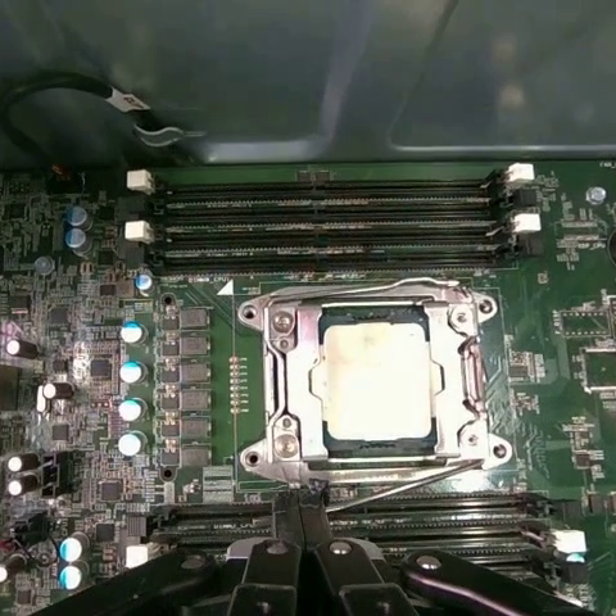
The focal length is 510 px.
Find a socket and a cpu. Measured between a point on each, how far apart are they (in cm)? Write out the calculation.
Socket: at (288, 385), depth ~ 19.4 cm
Cpu: at (376, 385), depth ~ 19.1 cm
Difference in the image plane ~ 3.3 cm
Depth difference = 19.4 - 19.1 = 0.3 cm
Straight-line distance = sqrt(difference in the image plane**2 + depth difference**2) = sqrt(3.3**2 + 0.3**2) = 3.3 cm
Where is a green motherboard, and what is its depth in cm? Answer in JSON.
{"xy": [614, 422], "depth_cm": 19.8}
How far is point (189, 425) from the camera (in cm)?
18.9
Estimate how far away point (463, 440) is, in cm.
19.0
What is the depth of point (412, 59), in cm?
15.5
